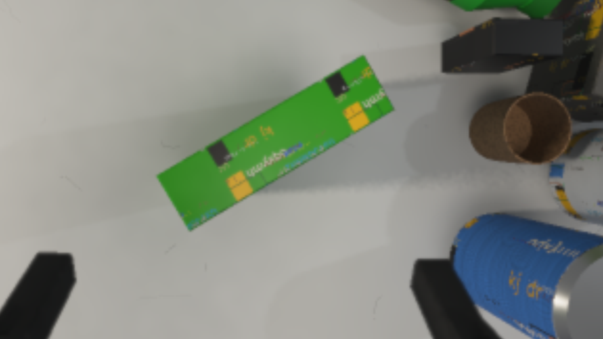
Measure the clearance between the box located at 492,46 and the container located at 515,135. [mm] 18 millimetres
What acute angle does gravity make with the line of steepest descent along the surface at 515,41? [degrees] 90 deg
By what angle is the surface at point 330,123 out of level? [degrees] 0 deg
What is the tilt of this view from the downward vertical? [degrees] 9 deg
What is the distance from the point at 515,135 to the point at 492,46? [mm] 92 millimetres
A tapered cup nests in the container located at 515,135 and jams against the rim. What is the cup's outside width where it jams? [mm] 42 millimetres
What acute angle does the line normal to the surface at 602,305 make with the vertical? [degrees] 0 deg
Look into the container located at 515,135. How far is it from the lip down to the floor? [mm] 39 millimetres
